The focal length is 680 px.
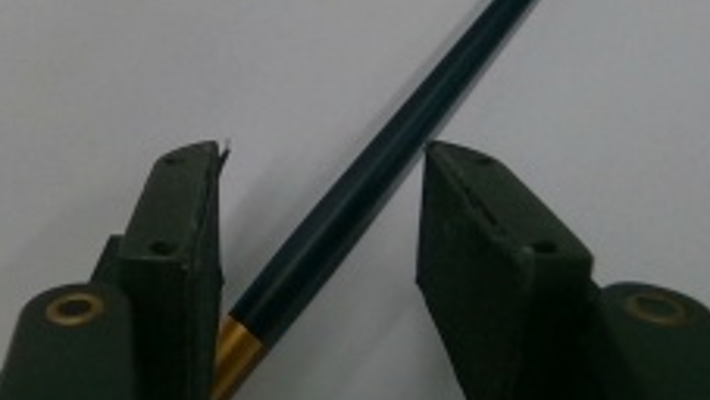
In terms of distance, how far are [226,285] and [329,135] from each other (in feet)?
0.11

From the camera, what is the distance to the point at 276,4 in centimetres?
13.7

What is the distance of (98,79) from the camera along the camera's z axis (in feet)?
0.42

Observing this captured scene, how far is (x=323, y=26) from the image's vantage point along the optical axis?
0.14 meters

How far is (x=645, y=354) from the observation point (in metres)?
0.07

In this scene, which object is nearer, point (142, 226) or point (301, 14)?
point (142, 226)

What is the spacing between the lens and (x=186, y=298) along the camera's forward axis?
0.07 metres

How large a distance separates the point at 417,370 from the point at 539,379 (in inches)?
1.73

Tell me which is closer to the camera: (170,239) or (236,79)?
(170,239)

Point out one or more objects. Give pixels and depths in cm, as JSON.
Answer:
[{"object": "dark pencil", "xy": [417, 120], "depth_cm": 12.9}]

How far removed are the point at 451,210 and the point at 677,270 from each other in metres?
0.06

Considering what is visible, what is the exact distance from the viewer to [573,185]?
129mm

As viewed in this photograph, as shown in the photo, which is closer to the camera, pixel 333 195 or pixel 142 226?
pixel 142 226

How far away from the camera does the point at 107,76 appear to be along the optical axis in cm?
12.9

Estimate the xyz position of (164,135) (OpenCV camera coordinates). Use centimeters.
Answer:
(-3.7, -1.2, 12.6)

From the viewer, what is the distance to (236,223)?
0.399ft

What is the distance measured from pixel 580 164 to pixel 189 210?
0.08 metres

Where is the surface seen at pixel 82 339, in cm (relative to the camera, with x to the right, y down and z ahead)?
(-2.6, 1.3, 6.2)
